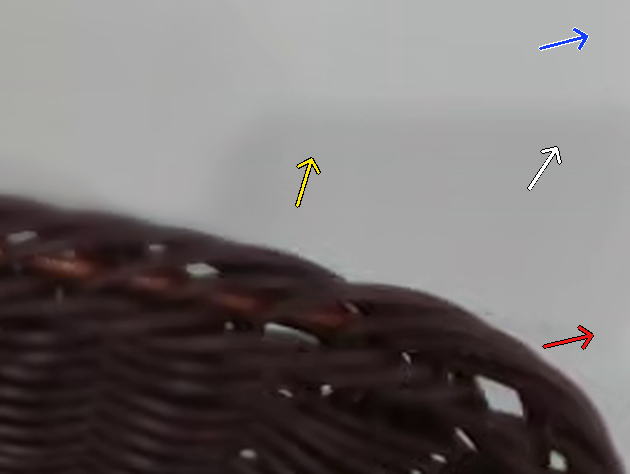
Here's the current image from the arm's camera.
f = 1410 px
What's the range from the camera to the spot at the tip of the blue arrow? 37.8 centimetres
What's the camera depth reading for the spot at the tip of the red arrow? 35.6 centimetres
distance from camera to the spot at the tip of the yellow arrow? 35.2 centimetres
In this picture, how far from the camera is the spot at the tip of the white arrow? 36.8 centimetres
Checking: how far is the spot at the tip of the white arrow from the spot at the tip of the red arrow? 4.8 centimetres
